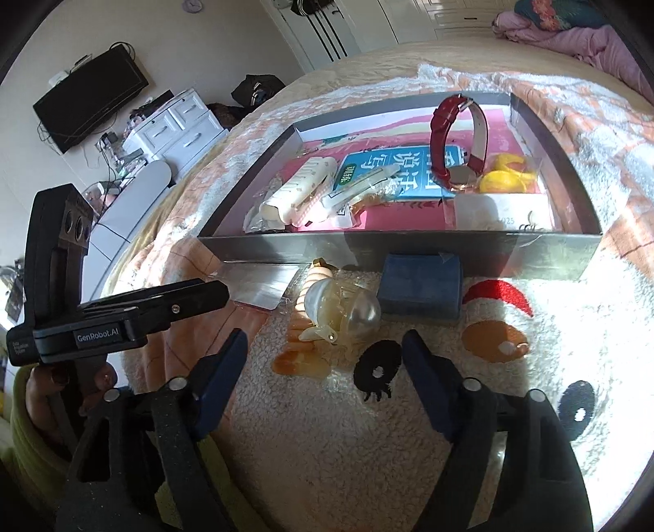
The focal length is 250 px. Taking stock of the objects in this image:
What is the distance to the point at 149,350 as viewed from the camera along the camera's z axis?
0.194 m

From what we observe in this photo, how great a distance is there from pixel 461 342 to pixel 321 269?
3.70 inches

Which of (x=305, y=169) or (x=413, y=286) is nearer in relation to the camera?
(x=413, y=286)

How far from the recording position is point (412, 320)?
129 mm

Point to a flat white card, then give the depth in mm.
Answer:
[502,213], 114 mm

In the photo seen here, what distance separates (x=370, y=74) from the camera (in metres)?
0.543

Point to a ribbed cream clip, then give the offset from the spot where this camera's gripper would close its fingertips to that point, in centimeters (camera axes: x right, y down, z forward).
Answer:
(298, 192), offset (-2.2, -9.5, 5.4)

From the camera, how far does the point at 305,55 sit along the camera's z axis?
2.397 meters

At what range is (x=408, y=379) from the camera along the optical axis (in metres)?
0.109

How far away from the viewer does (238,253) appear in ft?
0.674

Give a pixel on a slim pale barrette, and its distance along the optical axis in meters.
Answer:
(360, 186), 0.176 meters

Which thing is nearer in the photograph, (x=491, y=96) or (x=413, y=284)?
(x=413, y=284)

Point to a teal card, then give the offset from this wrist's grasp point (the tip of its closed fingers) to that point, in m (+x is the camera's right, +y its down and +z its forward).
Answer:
(392, 172), offset (0.051, -0.111, 0.050)

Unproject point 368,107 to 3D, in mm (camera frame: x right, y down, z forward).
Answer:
(54, -203, 266)

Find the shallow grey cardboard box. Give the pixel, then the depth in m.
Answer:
(408, 247), 0.124 m

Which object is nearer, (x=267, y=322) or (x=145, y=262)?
(x=267, y=322)

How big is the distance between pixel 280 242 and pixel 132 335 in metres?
0.108

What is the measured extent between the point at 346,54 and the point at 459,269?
3.441 metres

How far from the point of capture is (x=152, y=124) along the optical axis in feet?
3.291

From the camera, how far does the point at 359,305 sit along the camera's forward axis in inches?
4.30

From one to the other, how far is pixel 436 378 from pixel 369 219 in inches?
5.22

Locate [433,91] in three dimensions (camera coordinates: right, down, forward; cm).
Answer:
(17.7, -28.9, 30.3)

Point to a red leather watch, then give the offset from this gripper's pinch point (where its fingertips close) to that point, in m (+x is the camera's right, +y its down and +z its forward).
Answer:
(457,143), offset (0.129, -0.159, 0.069)
